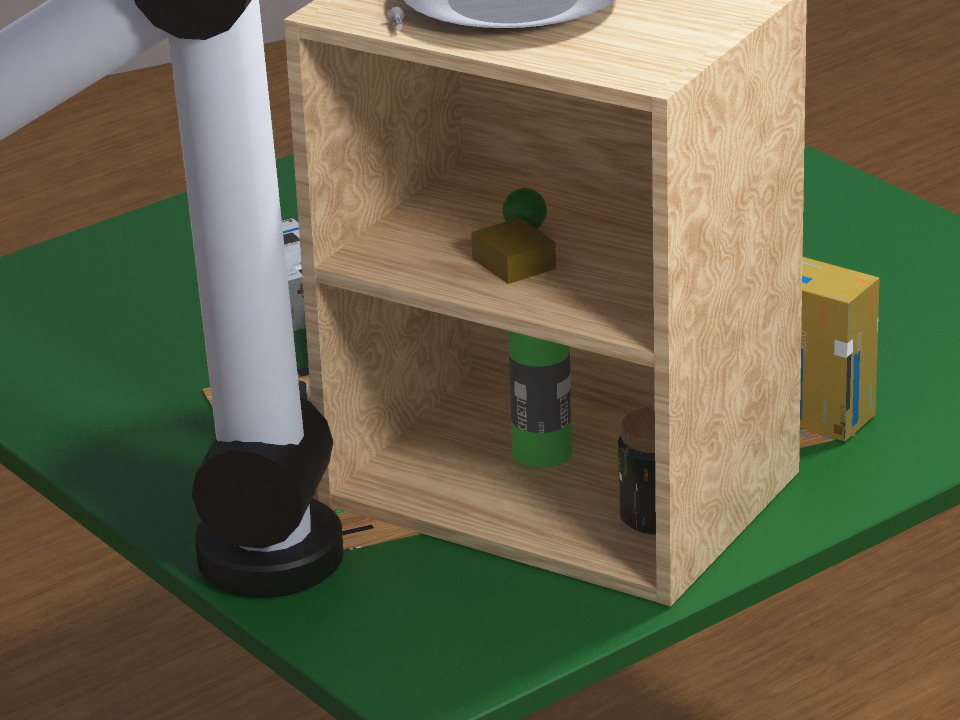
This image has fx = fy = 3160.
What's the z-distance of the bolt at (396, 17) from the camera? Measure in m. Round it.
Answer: 2.8 metres
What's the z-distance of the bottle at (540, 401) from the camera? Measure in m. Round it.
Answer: 3.1 metres
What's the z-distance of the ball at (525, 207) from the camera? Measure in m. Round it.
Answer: 3.0 metres
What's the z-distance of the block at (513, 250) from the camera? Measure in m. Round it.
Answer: 2.9 metres
